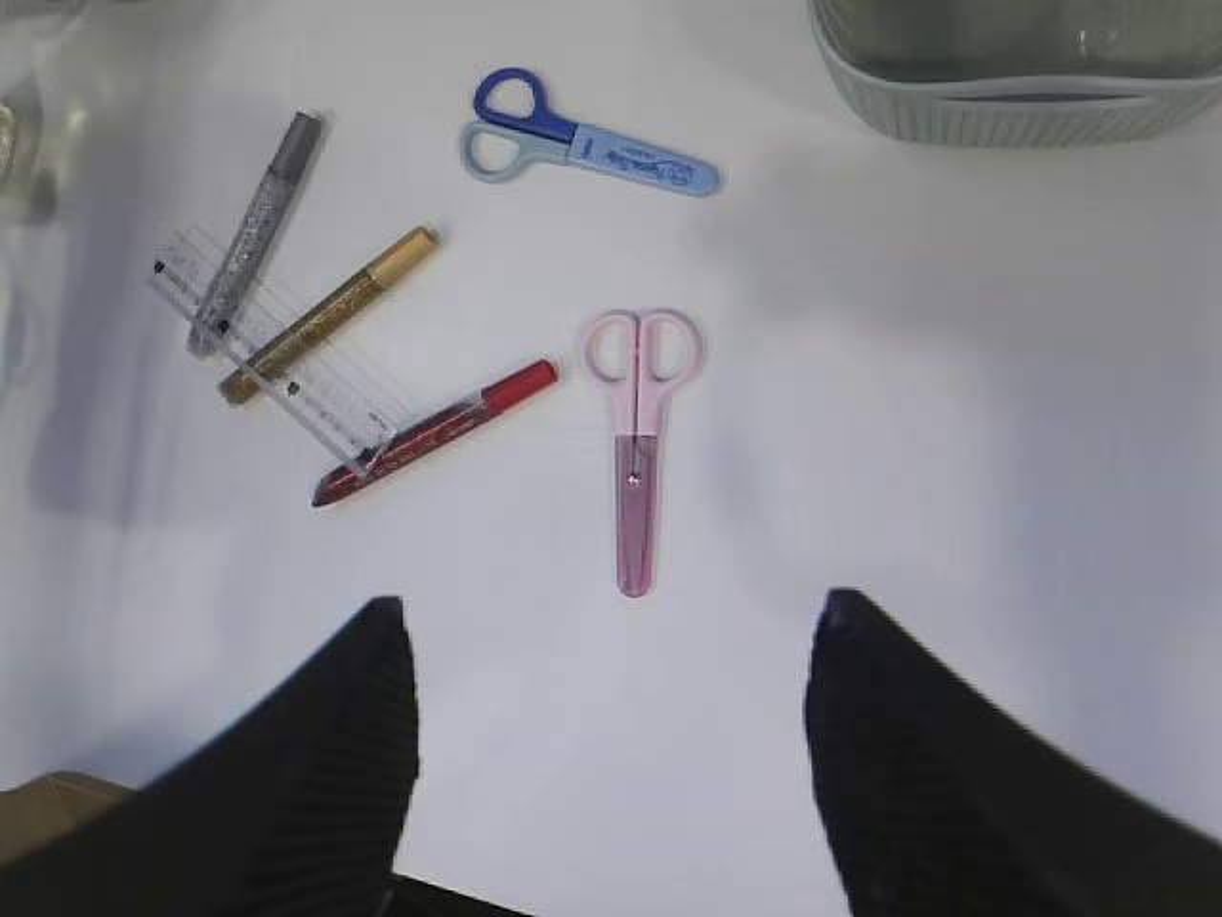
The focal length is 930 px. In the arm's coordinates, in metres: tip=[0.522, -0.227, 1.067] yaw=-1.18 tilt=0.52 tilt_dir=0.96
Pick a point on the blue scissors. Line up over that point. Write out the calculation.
Blue scissors: pixel (548, 138)
Where the gripper would land: (793, 488)
Offset right in the image ≈ -0.109 m
Offset up in the image ≈ 0.157 m
Image right, in the arm's axes = (cos(yaw), sin(yaw)) = (cos(-1.18), sin(-1.18)) = (0.381, -0.925)
Image up, in the arm's axes = (-sin(yaw), cos(yaw)) = (0.925, 0.381)
Move = offset right × image right + offset up × image up = -0.109 × (0.381, -0.925) + 0.157 × (0.925, 0.381) = (0.104, 0.161) m
Goal = tip + move = (0.522, -0.227) + (0.104, 0.161) = (0.626, -0.066) m
Length of the move = √(0.104² + 0.161²) = 0.192 m
Lined up already (within 0.02 m)? 0.192 ≥ 0.02, so no
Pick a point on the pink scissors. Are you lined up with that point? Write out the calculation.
Pink scissors: pixel (638, 390)
Where the gripper would land: (793, 488)
Offset right in the image ≈ -0.066 m
Offset up in the image ≈ 0.042 m
Image right, in the arm's axes = (cos(yaw), sin(yaw)) = (cos(-1.18), sin(-1.18)) = (0.381, -0.925)
Image up, in the arm's axes = (-sin(yaw), cos(yaw)) = (0.925, 0.381)
Move = offset right × image right + offset up × image up = -0.066 × (0.381, -0.925) + 0.042 × (0.925, 0.381) = (0.014, 0.077) m
Goal = tip + move = (0.522, -0.227) + (0.014, 0.077) = (0.536, -0.150) m
Length of the move = √(0.014² + 0.077²) = 0.078 m
Lined up (within 0.02 m)? 0.078 ≥ 0.02, so no
